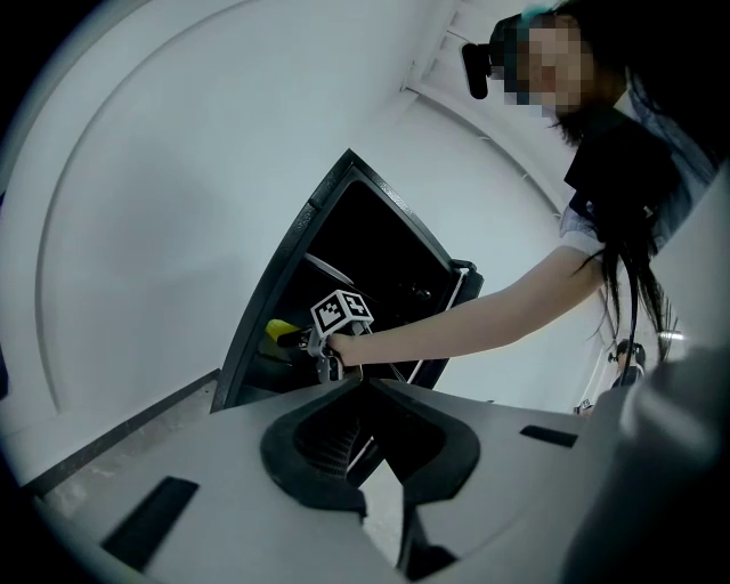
- the corn at (275, 327) camera range: 0.357 m
- distance the corn at (275, 327) to the point at (318, 346): 0.144 m
- sensor-to-point at (436, 219) distance: 0.912 m
- camera-to-point at (244, 170) distance: 0.452 m
- distant one of the point at (351, 155), the point at (318, 346): the point at (318, 346)
